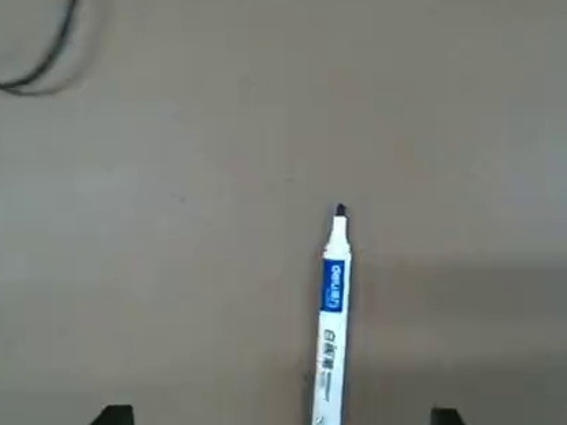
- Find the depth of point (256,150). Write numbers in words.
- Thirty centimetres.
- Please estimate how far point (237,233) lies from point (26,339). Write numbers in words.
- Thirteen centimetres.
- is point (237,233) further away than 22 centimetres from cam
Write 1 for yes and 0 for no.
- 1
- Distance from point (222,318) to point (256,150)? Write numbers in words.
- Ten centimetres.
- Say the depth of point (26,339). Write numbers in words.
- Thirty centimetres.
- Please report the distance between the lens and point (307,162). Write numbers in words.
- Thirty centimetres.
